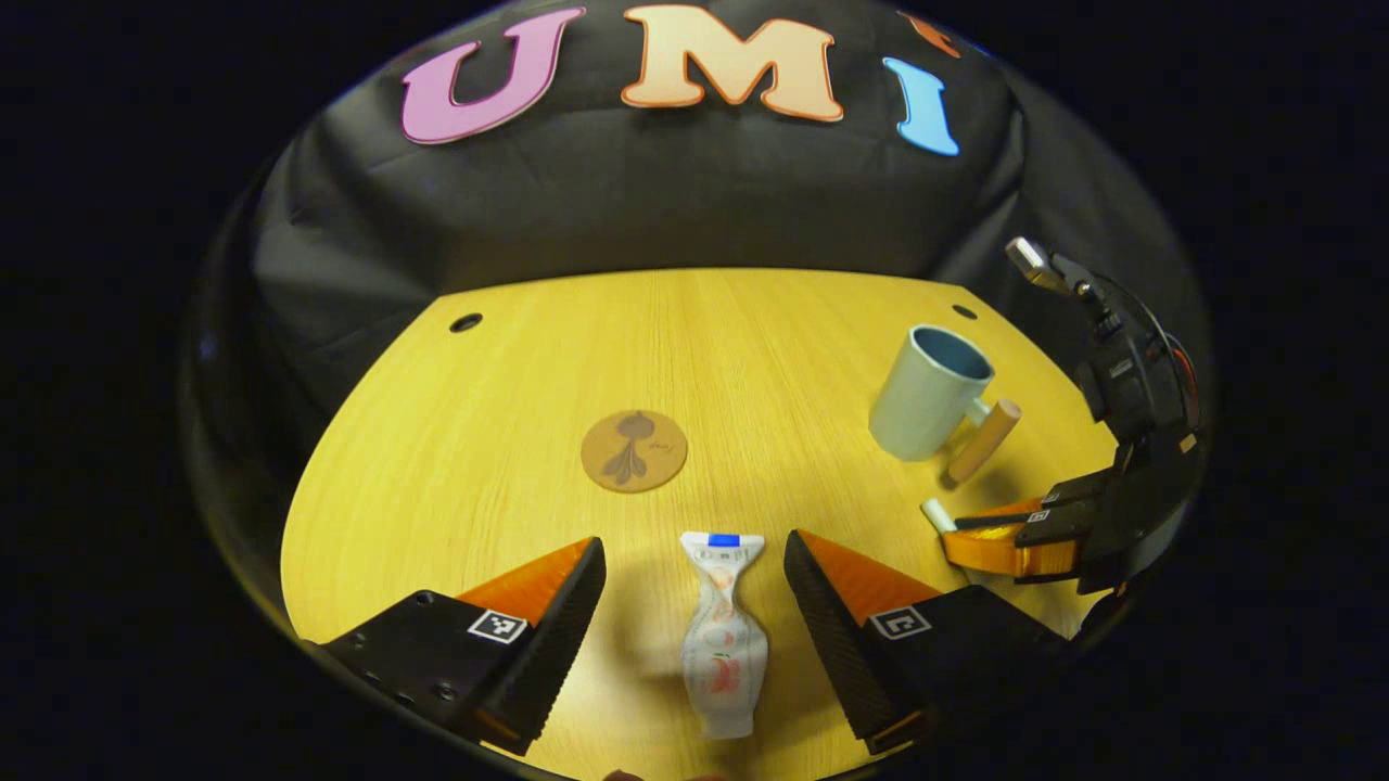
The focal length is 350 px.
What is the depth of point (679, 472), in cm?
24.2
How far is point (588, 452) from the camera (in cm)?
25.0
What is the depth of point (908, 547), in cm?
18.8
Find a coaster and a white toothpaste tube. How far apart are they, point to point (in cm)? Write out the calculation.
Coaster: at (634, 448), depth ~ 25.4 cm
White toothpaste tube: at (725, 638), depth ~ 13.4 cm
Offset across the image ~ 11.2 cm
Depth offset = 25.4 - 13.4 = 12.0 cm
Total distance = sqrt(offset across the image**2 + depth offset**2) = sqrt(11.2**2 + 12.0**2) = 16.4 cm
